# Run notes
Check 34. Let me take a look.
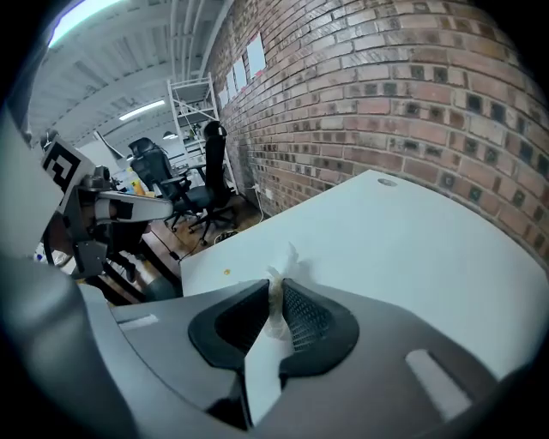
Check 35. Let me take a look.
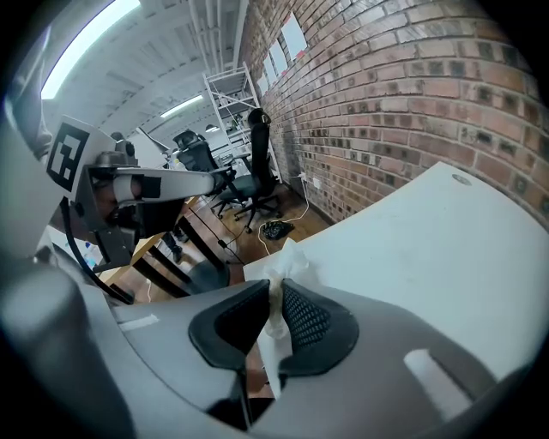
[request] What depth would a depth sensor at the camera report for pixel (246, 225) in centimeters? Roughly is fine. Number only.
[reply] 146
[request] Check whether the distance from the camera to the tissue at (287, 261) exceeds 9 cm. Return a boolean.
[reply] true
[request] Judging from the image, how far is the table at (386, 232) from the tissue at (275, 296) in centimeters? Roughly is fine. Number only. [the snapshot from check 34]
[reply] 19
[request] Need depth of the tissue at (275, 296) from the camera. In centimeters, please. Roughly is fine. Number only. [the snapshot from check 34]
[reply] 10
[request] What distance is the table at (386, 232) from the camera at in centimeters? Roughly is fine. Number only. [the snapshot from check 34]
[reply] 16
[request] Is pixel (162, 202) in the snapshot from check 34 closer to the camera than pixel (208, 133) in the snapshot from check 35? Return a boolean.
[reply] true
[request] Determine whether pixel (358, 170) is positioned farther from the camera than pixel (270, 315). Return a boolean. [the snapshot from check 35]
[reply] true
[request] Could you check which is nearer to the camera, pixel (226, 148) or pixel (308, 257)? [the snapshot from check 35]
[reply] pixel (308, 257)
